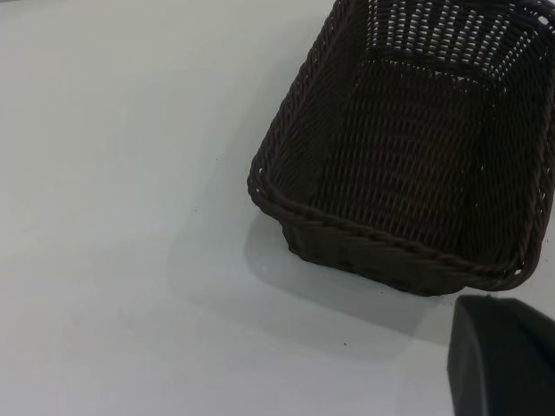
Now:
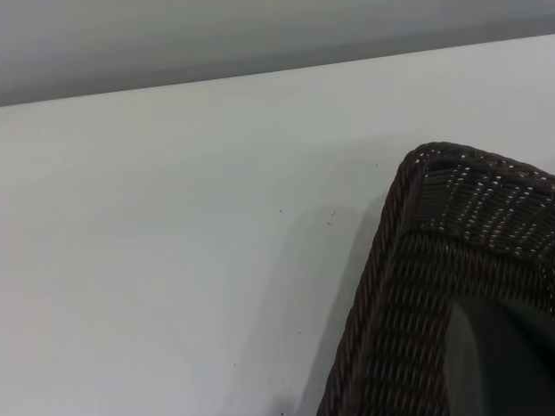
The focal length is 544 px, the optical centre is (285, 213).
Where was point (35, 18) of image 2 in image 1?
out of view
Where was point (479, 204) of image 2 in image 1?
[427, 11]
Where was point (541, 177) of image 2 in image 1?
out of view
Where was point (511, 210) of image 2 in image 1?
[454, 12]
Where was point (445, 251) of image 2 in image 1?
[402, 63]
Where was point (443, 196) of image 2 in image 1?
[394, 5]
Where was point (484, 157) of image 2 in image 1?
out of view
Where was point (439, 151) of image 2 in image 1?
out of view
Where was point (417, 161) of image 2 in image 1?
out of view
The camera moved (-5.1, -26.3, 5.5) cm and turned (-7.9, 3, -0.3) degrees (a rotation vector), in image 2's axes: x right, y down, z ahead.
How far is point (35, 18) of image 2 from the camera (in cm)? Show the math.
Match in image 1: out of view, so can't triangulate
Depth by eye ≈ 51.4 cm
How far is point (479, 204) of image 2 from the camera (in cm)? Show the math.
Match in image 1: (427, 11)
Lens distortion: small
With the camera's turn undone = (427, 11) rotated by (7.9, -3, 0.3) degrees = (406, -76)
Shift in y = -76 - 204 = -280 px
Pixels from centre = -76 - 213 = -289 px
Depth = (focal length * move down - pixels from centre * move ahead) / shift = (544 * (-26.3) - (-289) * 5.5) / (-280) = (-14307.2 - (-1589.5)) / (-280) = -12717.7 / (-280) = 45.4 cm
